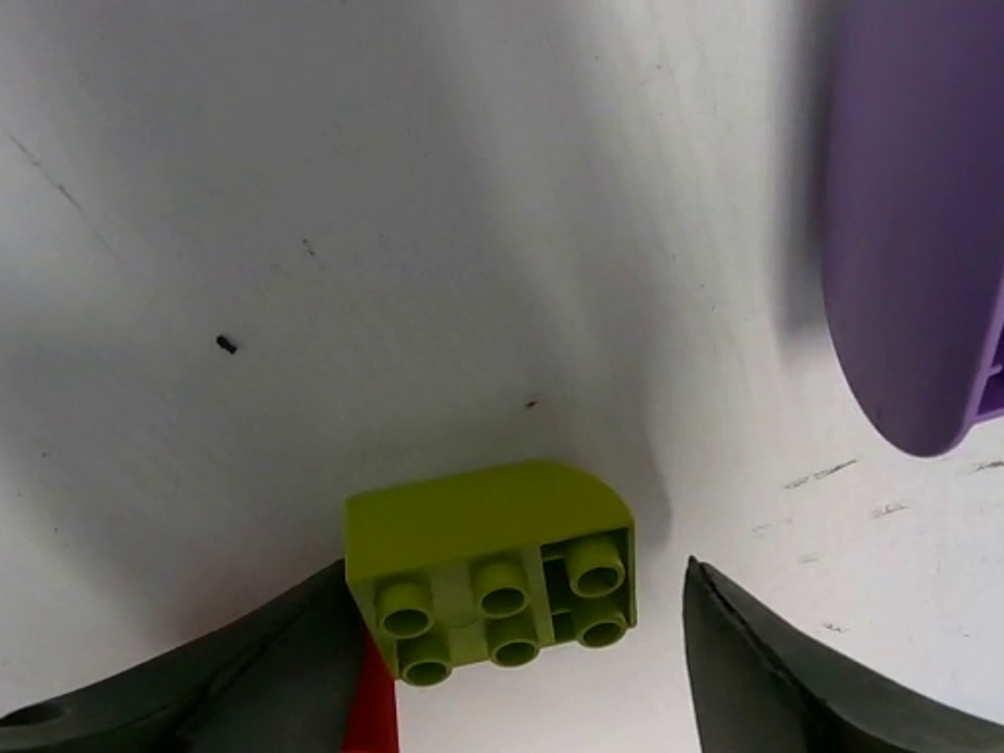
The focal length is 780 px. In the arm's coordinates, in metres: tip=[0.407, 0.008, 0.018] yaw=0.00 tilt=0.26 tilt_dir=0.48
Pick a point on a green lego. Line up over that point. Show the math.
Green lego: at (503, 562)
Spot straight below the gripper: (522, 570)
Error right in the image ≈ -0.006 m
Error up in the image ≈ 0.022 m
Image right, in the arm's axes = (cos(yaw), sin(yaw)) = (cos(0.00), sin(0.00)) = (1.000, 0.000)
Image up, in the arm's axes = (-sin(yaw), cos(yaw)) = (0.000, 1.000)
Move = error right × image right + error up × image up = -0.006 × (1.000, 0.000) + 0.022 × (0.000, 1.000) = (-0.006, 0.022) m
Target = tip + move = (0.407, 0.008) + (-0.006, 0.022) = (0.401, 0.030) m
Length of the move = √((-0.006)² + 0.022²) = 0.023 m
Lined up before moving (within 0.02 m)? 0.023 ≥ 0.02, so no
